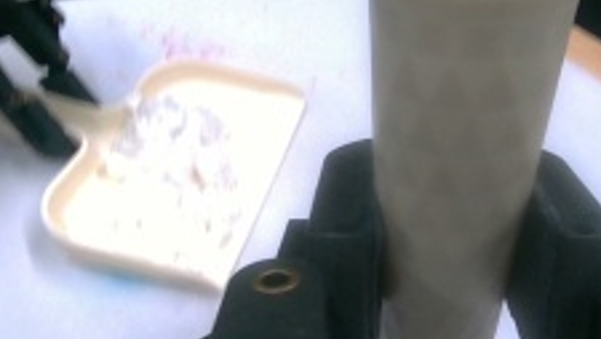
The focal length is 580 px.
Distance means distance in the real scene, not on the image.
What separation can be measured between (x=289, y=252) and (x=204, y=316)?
22.0 cm

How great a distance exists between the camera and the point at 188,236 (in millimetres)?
328

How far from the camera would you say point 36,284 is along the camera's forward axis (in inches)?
11.98

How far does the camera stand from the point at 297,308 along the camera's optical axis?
0.069 meters

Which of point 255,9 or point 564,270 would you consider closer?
point 564,270

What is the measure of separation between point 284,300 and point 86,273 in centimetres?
26.3

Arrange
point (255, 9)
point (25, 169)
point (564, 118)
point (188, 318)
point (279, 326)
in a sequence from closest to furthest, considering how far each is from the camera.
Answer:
1. point (279, 326)
2. point (188, 318)
3. point (25, 169)
4. point (564, 118)
5. point (255, 9)

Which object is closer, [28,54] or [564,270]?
[564,270]

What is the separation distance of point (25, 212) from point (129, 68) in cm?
14.6

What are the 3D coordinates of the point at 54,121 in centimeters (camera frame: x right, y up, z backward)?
(-13.8, 2.7, -35.6)

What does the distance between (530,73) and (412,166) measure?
0.066 ft

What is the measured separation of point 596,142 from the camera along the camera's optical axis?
1.335ft

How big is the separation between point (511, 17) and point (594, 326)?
0.146 feet

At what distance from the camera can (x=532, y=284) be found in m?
0.082

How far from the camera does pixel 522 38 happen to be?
6.5cm

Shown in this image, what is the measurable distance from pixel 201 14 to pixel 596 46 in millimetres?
387

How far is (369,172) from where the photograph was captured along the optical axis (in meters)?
0.096

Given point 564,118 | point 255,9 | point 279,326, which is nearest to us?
point 279,326

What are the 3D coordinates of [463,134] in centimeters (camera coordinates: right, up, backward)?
(2.1, 0.5, -7.3)

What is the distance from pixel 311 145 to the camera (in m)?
0.390

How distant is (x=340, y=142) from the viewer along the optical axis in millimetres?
393

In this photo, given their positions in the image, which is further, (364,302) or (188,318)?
(188,318)

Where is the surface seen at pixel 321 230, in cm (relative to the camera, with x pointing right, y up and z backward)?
(0.3, -0.8, -7.9)
